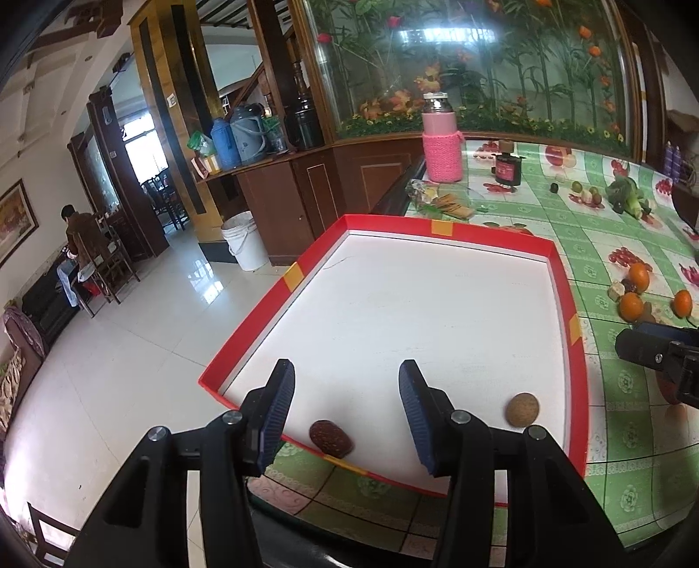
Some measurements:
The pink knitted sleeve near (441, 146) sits 16.7 in from the camera.
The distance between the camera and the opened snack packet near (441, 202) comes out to 14.5 in.
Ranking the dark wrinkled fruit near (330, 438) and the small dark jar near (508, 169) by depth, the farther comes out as the small dark jar.
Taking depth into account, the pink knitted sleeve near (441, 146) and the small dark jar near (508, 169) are 5.5 in apart.
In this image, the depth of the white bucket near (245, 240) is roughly 68.3 in.
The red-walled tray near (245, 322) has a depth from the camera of 8.2 in.
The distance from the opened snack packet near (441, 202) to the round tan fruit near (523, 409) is 12.7 in.
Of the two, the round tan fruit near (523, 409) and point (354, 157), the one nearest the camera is the round tan fruit near (523, 409).
